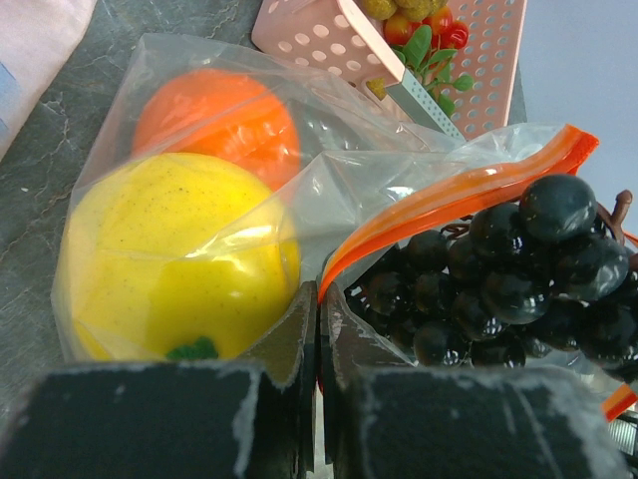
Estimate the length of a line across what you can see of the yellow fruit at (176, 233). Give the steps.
Real span ~ 6.2 cm
Endpoints: (176, 154), (176, 346)
Apparent span = 346 - 154 = 192 px
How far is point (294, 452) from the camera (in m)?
0.06
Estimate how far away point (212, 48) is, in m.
0.22
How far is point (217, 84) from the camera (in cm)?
17.6
